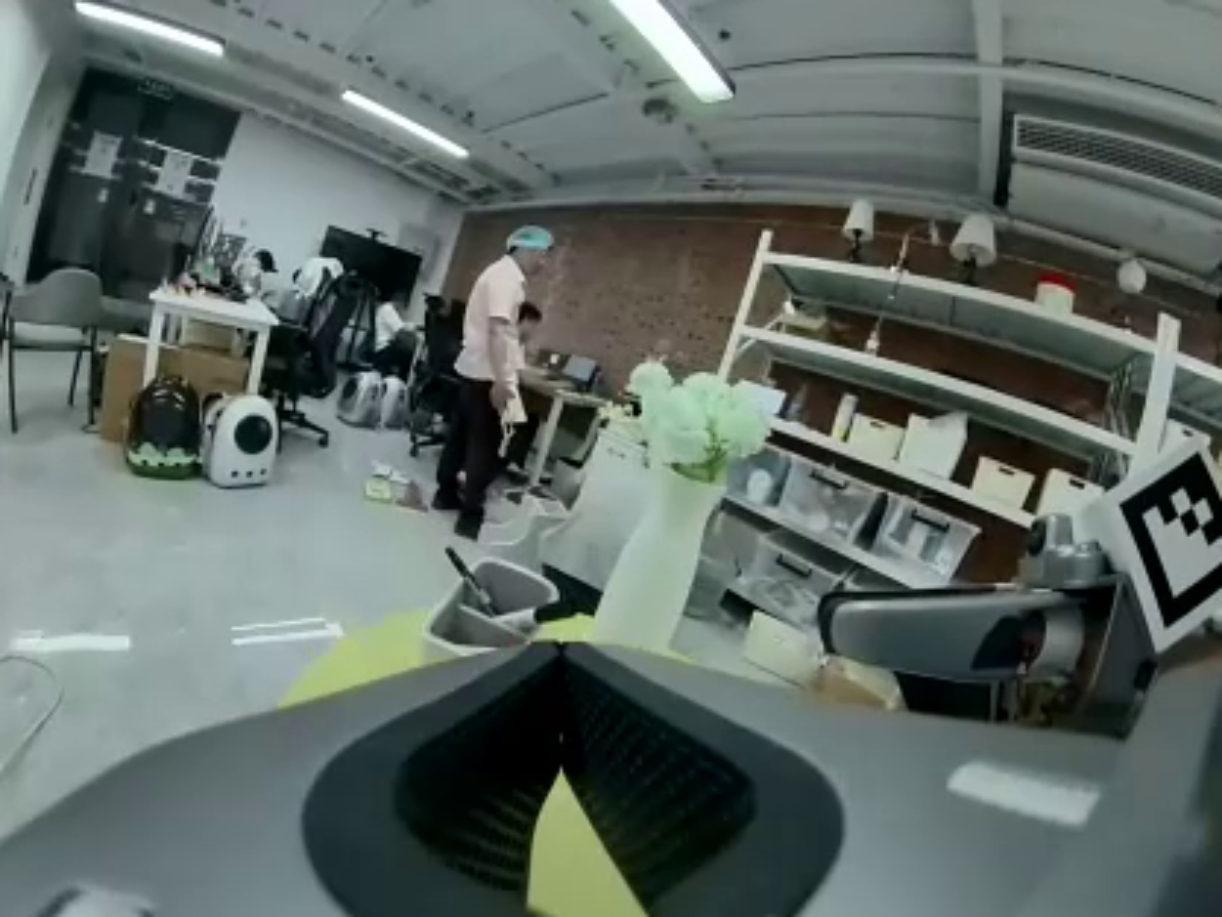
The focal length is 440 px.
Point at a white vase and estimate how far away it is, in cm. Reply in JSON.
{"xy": [643, 604], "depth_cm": 44.5}
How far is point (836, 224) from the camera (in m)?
2.46
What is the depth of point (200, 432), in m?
1.70
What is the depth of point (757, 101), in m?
2.19
